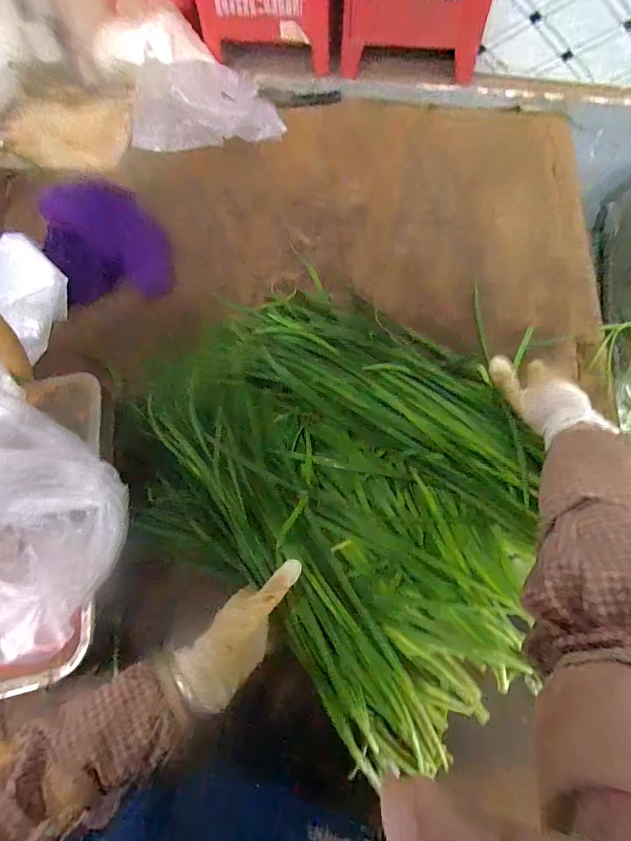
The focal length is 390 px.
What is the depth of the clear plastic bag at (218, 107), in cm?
81.6
